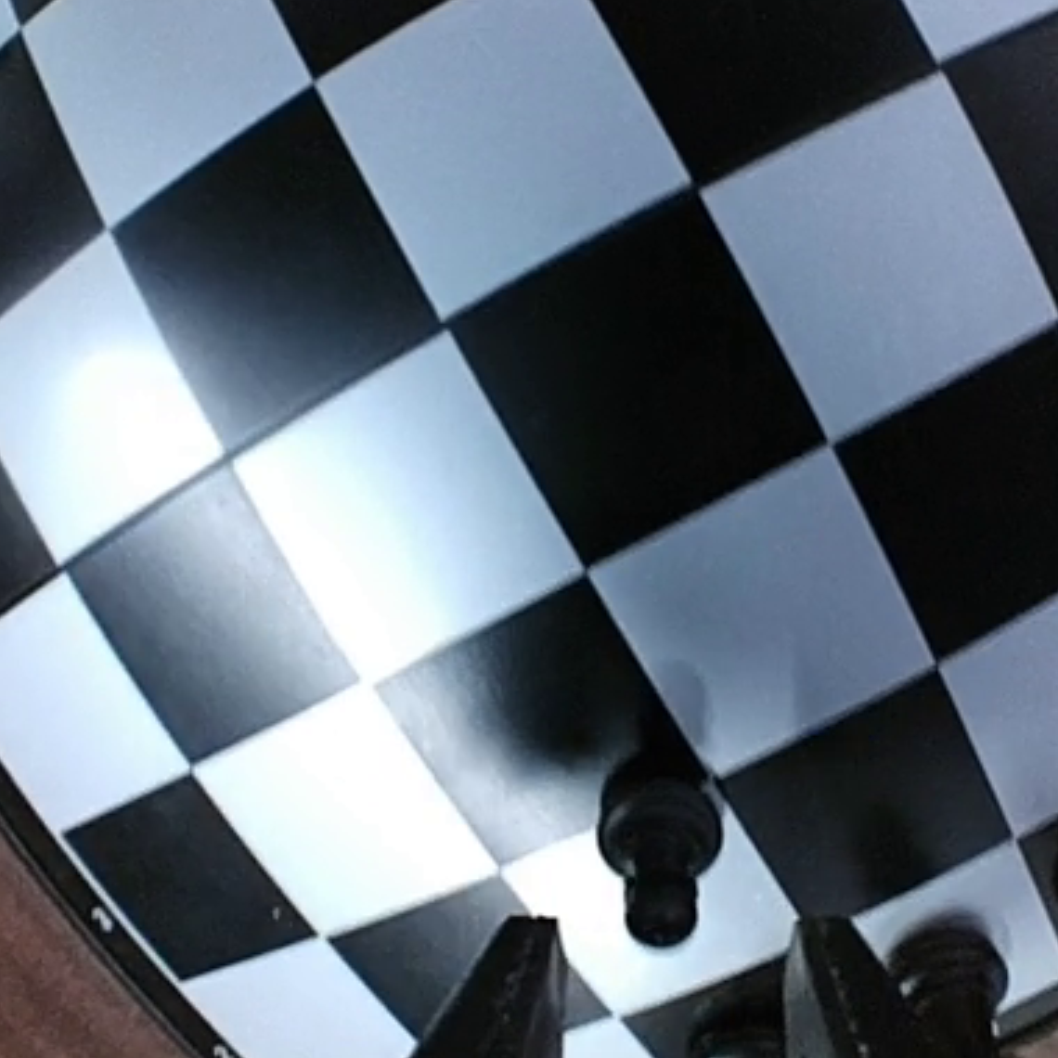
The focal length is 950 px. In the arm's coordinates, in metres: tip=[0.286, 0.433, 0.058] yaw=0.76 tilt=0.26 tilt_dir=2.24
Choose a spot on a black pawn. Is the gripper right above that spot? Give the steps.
Black pawn: at (652, 845)
Spot straight below the gripper: (674, 951)
Gap right in the image ≈ -0.002 m
Gap up in the image ≈ 0.008 m
Image right, in the arm's axes = (cos(yaw), sin(yaw)) = (cos(0.76), sin(0.76)) = (0.725, 0.689)
Image up, in the arm's axes = (-sin(yaw), cos(yaw)) = (-0.689, 0.725)
Move = gap right × image right + gap up × image up = -0.002 × (0.725, 0.689) + 0.008 × (-0.689, 0.725) = (-0.007, 0.004) m
New position = tip + move = (0.286, 0.433) + (-0.007, 0.004) = (0.279, 0.437) m
Length of the move = √((-0.007)² + 0.004²) = 0.008 m
Lined up (within 0.02 m)? 0.008 < 0.02, so yes
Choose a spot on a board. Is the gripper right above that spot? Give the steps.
Board: at (594, 357)
Spot straight below the gripper: (674, 951)
Gap right in the image ≈ -0.007 m
Gap up in the image ≈ 0.063 m
Image right, in the arm's axes = (cos(yaw), sin(yaw)) = (cos(0.76), sin(0.76)) = (0.725, 0.689)
Image up, in the arm's axes = (-sin(yaw), cos(yaw)) = (-0.689, 0.725)
Move = gap right × image right + gap up × image up = -0.007 × (0.725, 0.689) + 0.063 × (-0.689, 0.725) = (-0.048, 0.041) m
New position = tip + move = (0.286, 0.433) + (-0.048, 0.041) = (0.238, 0.474) m
Length of the move = √((-0.048)² + 0.041²) = 0.063 m
Lined up (within 0.02 m)? 0.063 ≥ 0.02, so no
